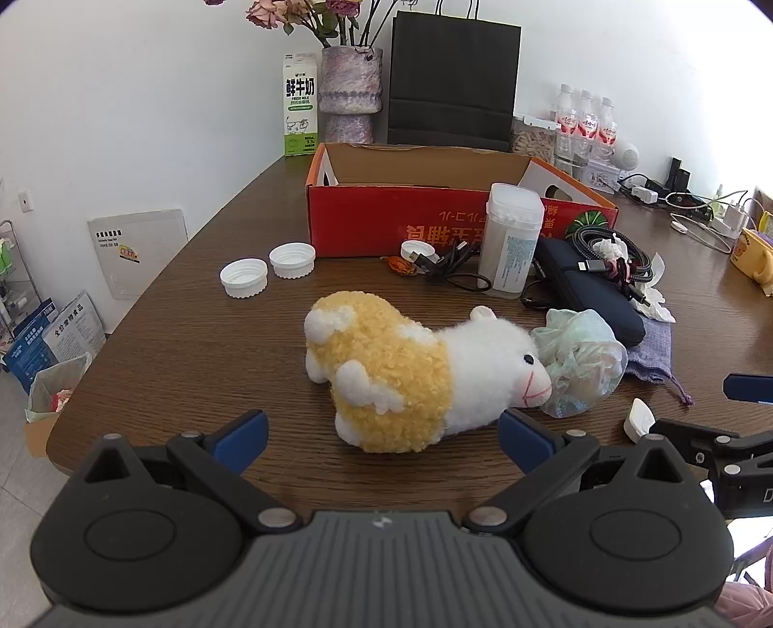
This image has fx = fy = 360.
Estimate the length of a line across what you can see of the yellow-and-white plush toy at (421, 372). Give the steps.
Actual size ≈ 13.5 cm
Opposite edges: (307, 372), (546, 372)
Size in pixels = 546 − 307 = 239 px
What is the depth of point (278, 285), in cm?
30.3
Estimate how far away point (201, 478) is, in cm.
6.9
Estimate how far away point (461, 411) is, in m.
0.166
